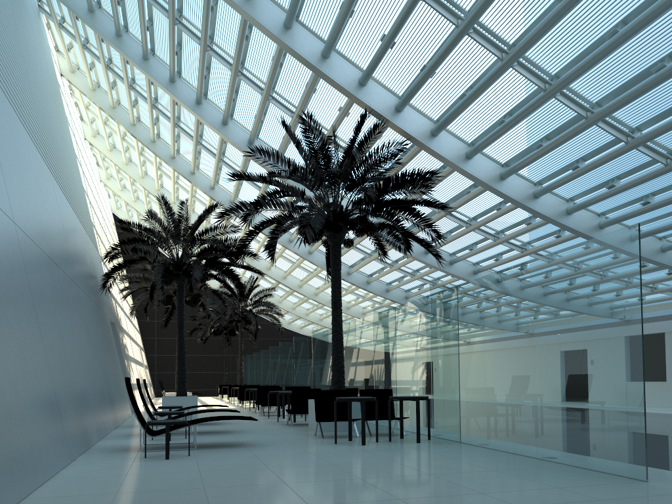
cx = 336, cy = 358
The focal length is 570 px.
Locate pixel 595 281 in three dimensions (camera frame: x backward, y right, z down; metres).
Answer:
(-6.49, 2.95, -0.88)

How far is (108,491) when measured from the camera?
18.5 feet

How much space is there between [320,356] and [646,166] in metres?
9.92

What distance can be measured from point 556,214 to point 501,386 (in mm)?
7090

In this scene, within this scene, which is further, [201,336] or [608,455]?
[201,336]

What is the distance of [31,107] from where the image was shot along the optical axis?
38.7ft

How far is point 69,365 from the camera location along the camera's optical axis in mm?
9233

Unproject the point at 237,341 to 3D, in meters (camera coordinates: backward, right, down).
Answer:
(-42.14, -7.27, -1.24)

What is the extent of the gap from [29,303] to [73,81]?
1898 cm

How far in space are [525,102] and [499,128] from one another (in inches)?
27.2

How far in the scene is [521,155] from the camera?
1280cm

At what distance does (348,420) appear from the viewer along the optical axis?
34.8 feet

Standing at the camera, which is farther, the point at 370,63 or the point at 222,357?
the point at 222,357

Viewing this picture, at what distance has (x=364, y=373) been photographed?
1442 cm

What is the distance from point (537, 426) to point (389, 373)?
16.5ft

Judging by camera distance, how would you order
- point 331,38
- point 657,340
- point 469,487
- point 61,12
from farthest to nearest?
1. point 657,340
2. point 61,12
3. point 331,38
4. point 469,487

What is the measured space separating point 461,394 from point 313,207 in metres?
4.55

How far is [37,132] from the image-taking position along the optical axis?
464 inches

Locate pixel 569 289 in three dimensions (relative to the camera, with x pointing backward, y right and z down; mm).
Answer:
(-6913, 2827, -839)

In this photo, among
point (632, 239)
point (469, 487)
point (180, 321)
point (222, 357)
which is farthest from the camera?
point (222, 357)

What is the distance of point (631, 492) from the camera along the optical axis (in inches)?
208

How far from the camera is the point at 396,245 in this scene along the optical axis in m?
14.5

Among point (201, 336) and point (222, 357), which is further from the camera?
point (222, 357)
